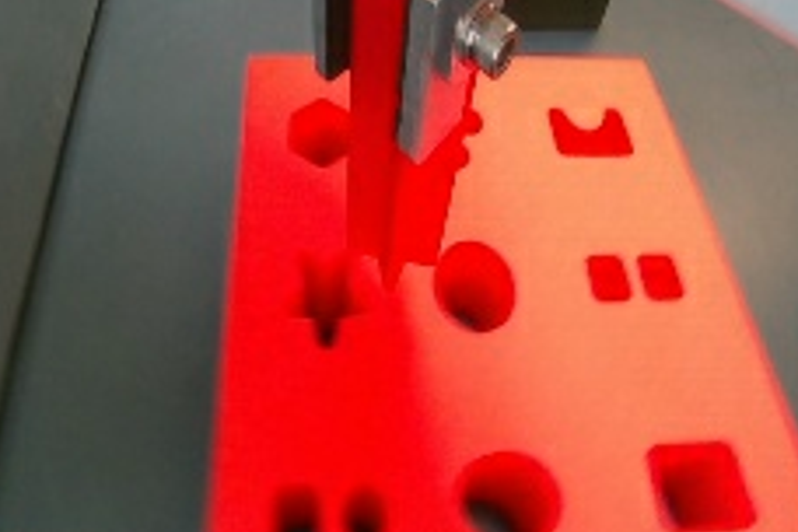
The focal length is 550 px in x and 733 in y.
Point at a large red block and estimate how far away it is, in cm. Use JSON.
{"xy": [575, 425], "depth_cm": 21.7}
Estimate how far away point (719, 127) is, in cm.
36.5
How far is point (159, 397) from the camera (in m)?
0.27
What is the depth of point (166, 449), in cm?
25.6
